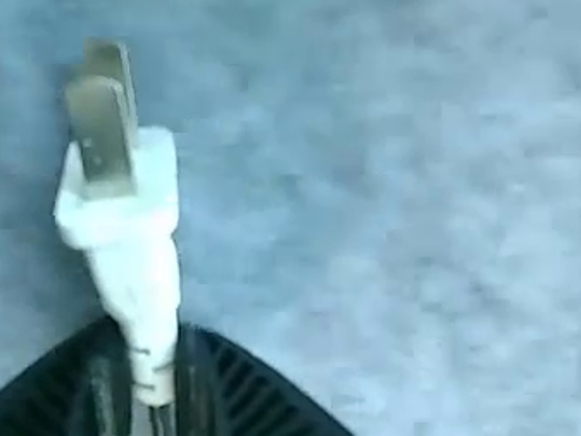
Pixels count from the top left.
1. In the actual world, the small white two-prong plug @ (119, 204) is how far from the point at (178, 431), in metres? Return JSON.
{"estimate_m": 0.041}
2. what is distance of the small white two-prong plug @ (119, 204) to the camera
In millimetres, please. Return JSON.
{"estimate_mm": 90}
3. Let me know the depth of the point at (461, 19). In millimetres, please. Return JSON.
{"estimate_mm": 107}
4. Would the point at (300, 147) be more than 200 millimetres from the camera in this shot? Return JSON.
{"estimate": false}
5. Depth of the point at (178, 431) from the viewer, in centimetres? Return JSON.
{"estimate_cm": 11.5}
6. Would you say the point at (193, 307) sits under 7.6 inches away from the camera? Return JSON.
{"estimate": true}
